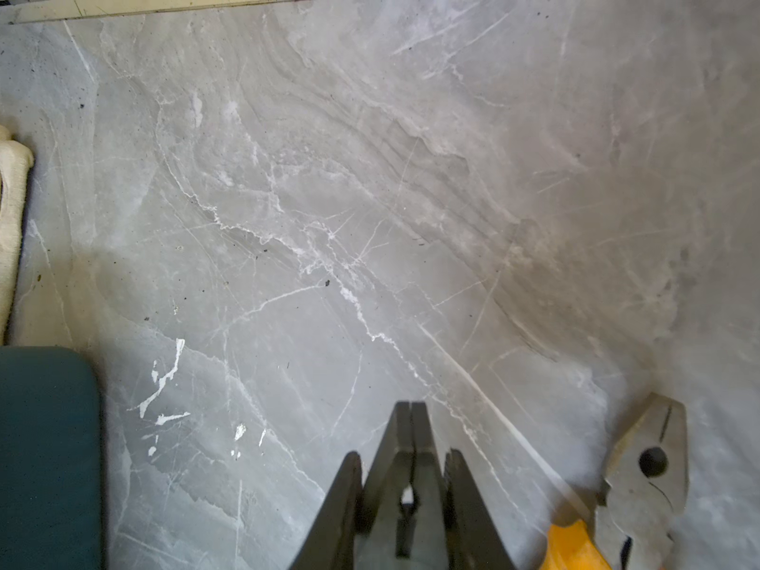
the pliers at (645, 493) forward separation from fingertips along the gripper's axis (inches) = 0.4
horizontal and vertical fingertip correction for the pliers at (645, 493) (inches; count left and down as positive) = -3.5, 1.0
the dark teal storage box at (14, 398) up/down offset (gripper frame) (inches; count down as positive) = 2.0
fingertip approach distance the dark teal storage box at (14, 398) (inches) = 3.0
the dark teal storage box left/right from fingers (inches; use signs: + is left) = 8.8
